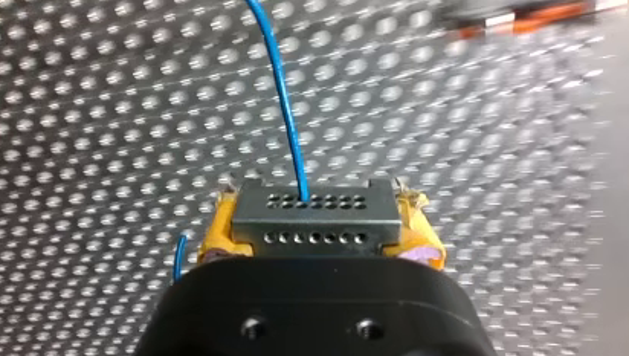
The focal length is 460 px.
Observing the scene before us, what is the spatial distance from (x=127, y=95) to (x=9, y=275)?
0.20m

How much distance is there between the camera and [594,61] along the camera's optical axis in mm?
269

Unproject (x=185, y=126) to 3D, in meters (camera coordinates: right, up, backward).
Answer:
(-0.089, 0.036, -0.316)

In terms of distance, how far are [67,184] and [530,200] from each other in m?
0.33

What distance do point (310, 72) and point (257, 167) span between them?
7.6 centimetres

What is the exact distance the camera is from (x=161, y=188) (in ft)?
1.11

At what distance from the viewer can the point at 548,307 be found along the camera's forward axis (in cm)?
33.1

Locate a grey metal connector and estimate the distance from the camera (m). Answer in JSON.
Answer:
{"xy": [313, 219], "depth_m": 0.118}

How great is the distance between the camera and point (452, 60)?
0.28 metres

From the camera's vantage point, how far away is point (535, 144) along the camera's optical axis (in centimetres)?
29.1

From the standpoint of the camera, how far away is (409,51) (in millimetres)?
280

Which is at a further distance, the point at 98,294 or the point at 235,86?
the point at 98,294

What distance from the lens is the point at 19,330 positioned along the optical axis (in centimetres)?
40.6

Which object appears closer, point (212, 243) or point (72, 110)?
point (212, 243)

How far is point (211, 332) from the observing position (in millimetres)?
72

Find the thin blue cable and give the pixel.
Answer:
[284,92]

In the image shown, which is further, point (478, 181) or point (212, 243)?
point (478, 181)

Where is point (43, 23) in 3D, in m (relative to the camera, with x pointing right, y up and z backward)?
(-0.178, 0.101, -0.303)

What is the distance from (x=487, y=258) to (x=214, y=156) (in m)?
0.21
